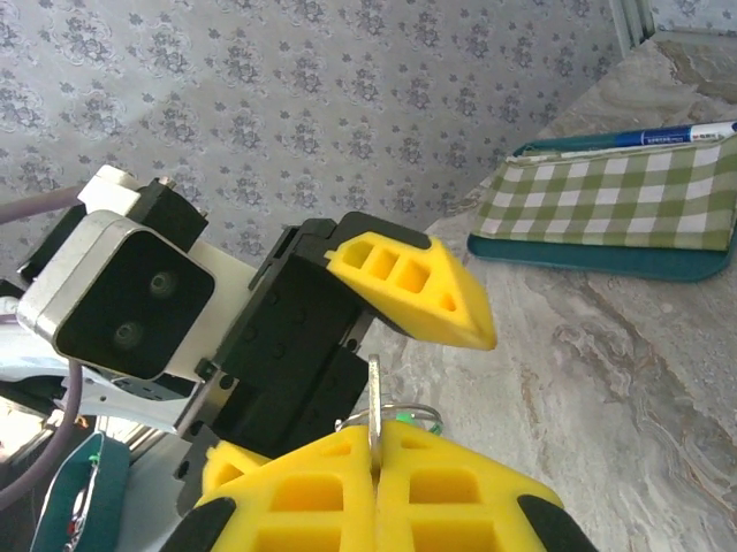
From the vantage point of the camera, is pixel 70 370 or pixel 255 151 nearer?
pixel 70 370

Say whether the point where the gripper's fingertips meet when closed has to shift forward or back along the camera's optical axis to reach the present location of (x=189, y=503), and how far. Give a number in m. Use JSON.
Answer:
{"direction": "forward", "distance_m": 0.052}

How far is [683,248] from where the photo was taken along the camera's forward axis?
463mm

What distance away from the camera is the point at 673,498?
0.36 metres

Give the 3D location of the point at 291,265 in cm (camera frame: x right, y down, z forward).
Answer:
(-3.1, -0.5, 17.8)

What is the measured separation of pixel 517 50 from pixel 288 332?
27.40 inches

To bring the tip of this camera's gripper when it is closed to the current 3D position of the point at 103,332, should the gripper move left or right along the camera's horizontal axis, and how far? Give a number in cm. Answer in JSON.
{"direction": "left", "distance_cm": 8.1}

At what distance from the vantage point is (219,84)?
58.4cm

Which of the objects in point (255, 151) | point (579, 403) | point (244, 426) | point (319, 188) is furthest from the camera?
point (319, 188)

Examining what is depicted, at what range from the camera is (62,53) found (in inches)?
20.22

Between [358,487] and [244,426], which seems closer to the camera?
[358,487]

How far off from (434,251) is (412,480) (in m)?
0.09

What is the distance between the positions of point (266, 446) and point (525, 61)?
0.74m

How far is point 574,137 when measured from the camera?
25.34 inches

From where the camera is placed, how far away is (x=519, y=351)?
515 millimetres

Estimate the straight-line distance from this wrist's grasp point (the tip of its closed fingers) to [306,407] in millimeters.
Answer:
100

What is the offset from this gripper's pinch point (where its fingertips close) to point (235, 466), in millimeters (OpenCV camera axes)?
(-44, 25, 49)

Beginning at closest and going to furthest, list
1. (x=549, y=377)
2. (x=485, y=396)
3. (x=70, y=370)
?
(x=70, y=370) → (x=549, y=377) → (x=485, y=396)

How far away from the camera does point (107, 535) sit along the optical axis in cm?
71.3

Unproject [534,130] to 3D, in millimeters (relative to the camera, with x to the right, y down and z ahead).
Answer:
(291, -258, 789)

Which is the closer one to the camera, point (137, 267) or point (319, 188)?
point (137, 267)

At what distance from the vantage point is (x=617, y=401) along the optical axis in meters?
0.42

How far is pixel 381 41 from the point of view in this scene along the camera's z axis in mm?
625

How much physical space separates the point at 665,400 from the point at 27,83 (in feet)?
2.47

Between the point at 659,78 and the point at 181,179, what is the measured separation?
69.4cm

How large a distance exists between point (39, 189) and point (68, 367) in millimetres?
352

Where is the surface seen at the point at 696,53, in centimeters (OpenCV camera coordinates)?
(45.8, -31.4, 62.5)
